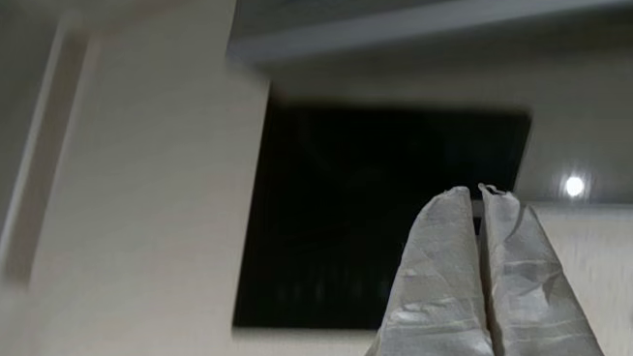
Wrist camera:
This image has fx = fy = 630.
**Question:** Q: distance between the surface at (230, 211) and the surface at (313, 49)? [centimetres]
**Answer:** Roughly 45.8 cm

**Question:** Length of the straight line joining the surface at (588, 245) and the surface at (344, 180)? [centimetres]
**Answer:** Roughly 26.4 cm

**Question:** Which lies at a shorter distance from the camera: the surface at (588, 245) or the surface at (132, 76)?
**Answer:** The surface at (588, 245)

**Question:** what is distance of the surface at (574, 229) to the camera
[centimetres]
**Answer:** Roughly 46.5 cm

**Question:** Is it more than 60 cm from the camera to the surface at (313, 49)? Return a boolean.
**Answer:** False

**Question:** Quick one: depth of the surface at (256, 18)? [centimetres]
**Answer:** Roughly 33.8 cm

